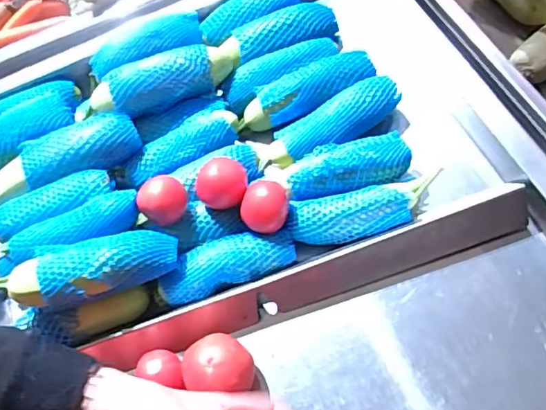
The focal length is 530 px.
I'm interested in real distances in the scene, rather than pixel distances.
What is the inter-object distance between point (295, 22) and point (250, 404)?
64.1cm

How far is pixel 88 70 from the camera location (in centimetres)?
90.4

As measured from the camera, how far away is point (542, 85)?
88.8 cm

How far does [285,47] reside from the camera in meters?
0.85

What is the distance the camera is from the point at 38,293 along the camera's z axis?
0.61 m

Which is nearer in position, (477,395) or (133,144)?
(477,395)

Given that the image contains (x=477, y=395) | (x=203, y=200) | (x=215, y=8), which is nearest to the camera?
(x=477, y=395)

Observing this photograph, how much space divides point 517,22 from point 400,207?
1.763ft

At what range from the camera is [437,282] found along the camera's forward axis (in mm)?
681

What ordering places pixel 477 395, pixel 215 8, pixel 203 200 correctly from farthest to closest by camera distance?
pixel 215 8
pixel 203 200
pixel 477 395

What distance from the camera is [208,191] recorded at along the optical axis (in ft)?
2.25

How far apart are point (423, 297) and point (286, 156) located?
0.26m

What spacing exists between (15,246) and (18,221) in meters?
0.04

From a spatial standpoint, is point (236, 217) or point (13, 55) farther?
point (13, 55)

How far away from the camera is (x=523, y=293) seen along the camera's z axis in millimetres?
660

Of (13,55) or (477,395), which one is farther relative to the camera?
(13,55)

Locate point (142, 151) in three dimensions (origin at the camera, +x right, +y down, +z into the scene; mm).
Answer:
(-192, -79, 762)

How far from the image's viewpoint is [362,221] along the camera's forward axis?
68.6 cm

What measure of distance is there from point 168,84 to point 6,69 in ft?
1.21

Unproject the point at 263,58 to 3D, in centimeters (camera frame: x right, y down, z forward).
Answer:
(-1.6, -23.1, 82.9)

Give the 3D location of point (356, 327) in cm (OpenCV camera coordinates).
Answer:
(10.4, 15.3, 66.4)

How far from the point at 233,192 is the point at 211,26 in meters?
0.35

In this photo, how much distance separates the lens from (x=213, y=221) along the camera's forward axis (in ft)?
2.32
